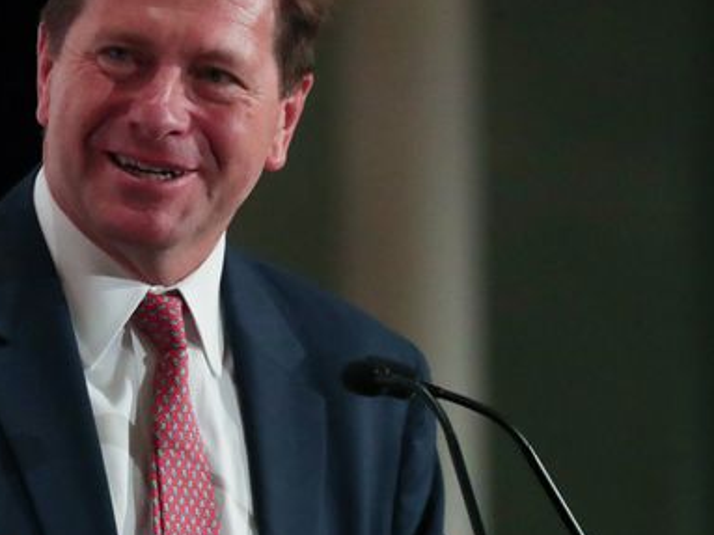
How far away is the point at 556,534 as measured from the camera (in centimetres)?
1091

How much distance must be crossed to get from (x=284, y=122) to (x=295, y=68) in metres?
0.08

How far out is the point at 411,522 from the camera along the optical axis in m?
4.34

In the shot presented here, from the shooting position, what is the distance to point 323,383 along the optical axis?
4.28m

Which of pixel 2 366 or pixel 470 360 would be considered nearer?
pixel 2 366

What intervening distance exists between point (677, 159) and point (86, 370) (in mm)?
7340

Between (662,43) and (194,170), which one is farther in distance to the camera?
(662,43)

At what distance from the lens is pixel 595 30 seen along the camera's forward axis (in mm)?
11143

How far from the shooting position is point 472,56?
33.0 feet

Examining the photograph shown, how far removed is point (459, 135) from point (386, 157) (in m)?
0.23

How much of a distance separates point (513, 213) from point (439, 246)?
1462 mm

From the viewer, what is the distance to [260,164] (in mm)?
4305

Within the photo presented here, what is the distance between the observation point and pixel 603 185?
11139mm

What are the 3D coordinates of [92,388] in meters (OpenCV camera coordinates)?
(-0.25, 0.11, 4.00)

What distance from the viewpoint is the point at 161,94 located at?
4.04m

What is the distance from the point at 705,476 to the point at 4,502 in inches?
301

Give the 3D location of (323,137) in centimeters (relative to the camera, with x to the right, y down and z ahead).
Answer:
(-8, -31, 1033)

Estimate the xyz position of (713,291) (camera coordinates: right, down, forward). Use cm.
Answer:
(94, 6, 1140)

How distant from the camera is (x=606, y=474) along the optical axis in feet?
36.6

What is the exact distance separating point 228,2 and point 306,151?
20.4ft

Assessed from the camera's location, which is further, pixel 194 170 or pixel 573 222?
pixel 573 222
